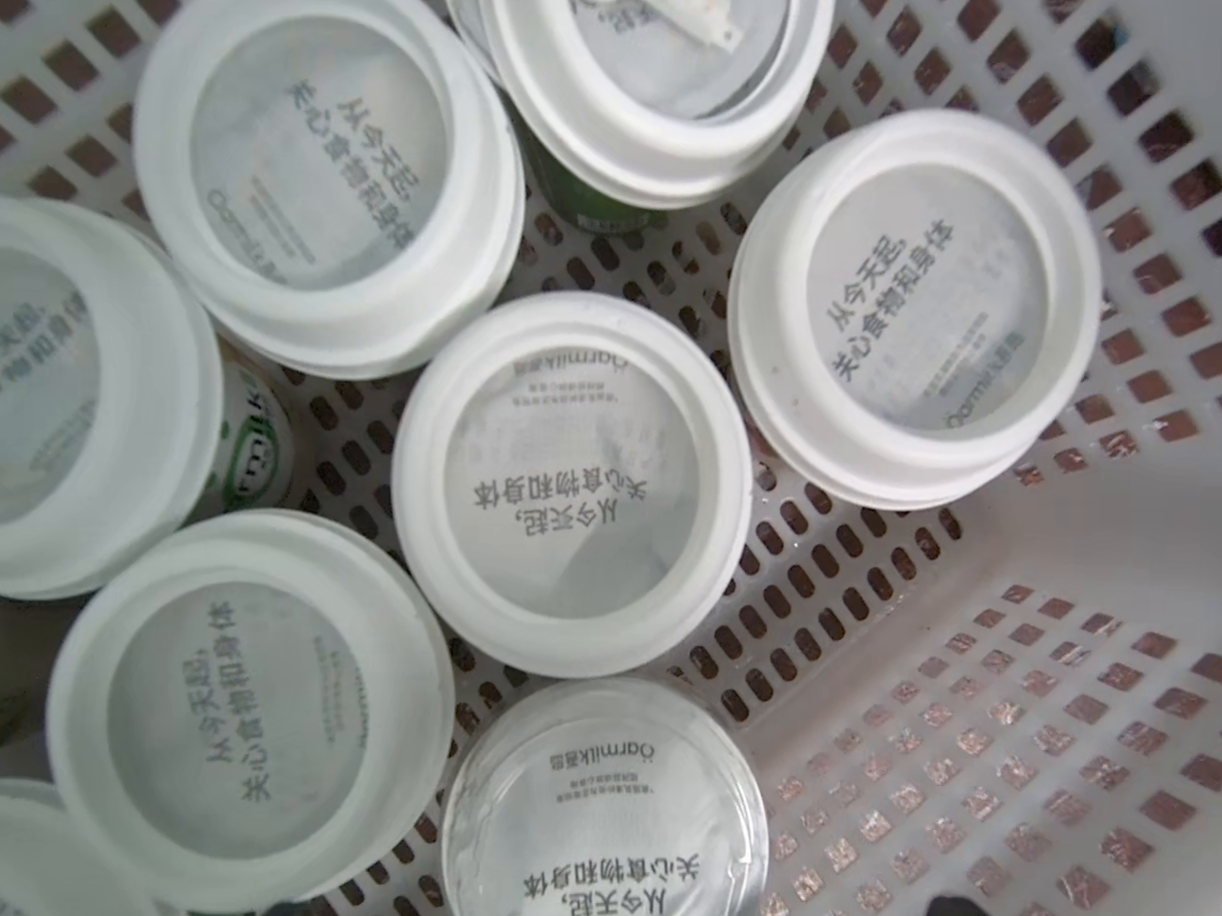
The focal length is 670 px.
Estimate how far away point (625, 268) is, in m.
0.206
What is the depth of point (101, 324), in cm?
12.3
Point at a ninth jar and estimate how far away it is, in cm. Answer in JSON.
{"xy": [600, 850], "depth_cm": 14.9}
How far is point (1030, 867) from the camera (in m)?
0.134
